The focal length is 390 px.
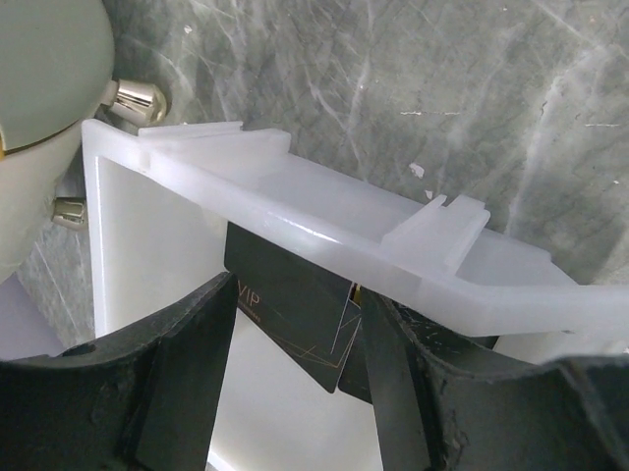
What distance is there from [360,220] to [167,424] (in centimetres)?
7.9

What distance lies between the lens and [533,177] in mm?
135

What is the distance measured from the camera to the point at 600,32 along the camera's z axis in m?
0.115

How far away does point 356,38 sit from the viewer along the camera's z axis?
154mm

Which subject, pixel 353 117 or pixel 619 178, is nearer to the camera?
pixel 619 178

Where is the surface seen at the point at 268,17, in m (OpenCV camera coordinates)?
(-0.020, -0.099, 0.171)

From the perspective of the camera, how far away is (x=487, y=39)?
0.427 feet

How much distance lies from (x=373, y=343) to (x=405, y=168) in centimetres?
7.5

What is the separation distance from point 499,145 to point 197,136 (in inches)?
4.29

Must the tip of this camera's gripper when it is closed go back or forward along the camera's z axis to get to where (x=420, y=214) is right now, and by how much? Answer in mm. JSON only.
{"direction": "back", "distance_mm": 29}

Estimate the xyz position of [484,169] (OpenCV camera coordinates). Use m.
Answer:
(0.063, -0.026, 0.143)

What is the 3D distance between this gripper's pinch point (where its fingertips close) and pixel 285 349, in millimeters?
66

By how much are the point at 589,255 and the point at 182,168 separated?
13.9 centimetres

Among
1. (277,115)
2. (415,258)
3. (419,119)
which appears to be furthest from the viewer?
(277,115)

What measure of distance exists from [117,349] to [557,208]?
141mm

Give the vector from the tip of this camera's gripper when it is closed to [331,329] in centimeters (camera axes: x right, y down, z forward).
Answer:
(0.7, 2.3, 2.6)

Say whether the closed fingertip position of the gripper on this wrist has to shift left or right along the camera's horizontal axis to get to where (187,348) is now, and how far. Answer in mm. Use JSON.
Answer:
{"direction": "left", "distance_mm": 32}

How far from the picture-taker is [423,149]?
0.152m

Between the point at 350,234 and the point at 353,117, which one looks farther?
the point at 353,117

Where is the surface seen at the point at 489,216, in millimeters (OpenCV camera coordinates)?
(63, -8, 137)

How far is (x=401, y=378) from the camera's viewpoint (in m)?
0.085

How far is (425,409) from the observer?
0.068m

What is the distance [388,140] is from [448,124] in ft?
0.081

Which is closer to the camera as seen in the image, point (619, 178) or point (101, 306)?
point (619, 178)

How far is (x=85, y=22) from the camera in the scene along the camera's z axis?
0.586ft

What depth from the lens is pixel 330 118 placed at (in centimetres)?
17.0

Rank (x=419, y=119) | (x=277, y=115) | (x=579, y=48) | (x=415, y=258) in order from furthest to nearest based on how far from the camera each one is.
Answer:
(x=277, y=115)
(x=419, y=119)
(x=579, y=48)
(x=415, y=258)
